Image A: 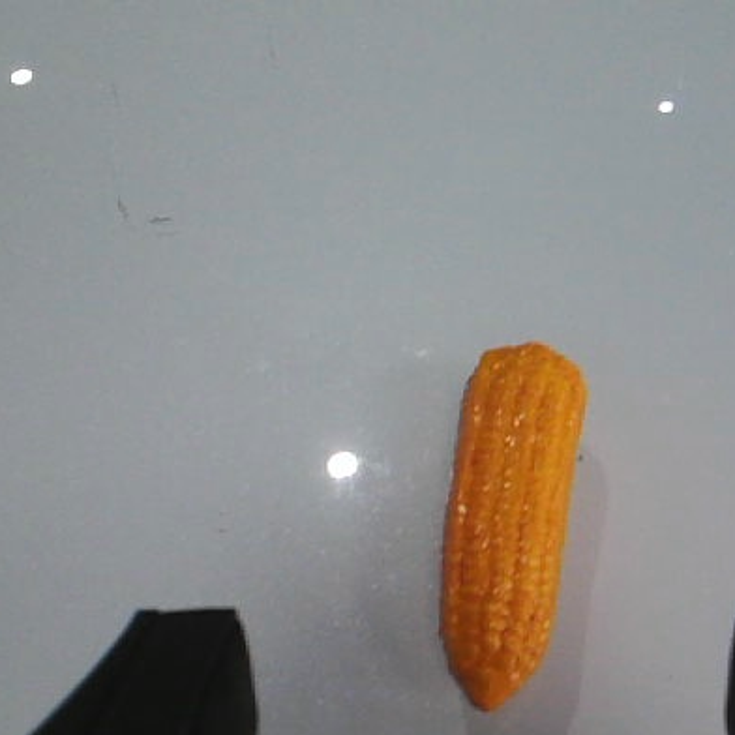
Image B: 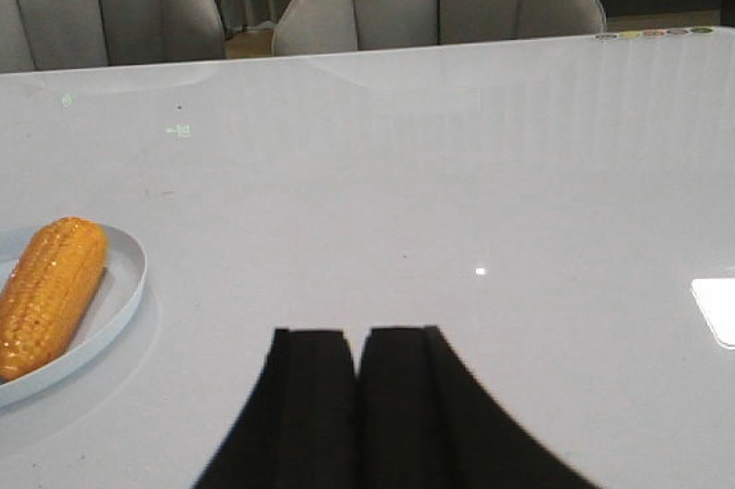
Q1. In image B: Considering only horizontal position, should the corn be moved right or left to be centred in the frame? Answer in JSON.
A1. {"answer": "right"}

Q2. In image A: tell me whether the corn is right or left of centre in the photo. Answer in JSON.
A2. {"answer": "right"}

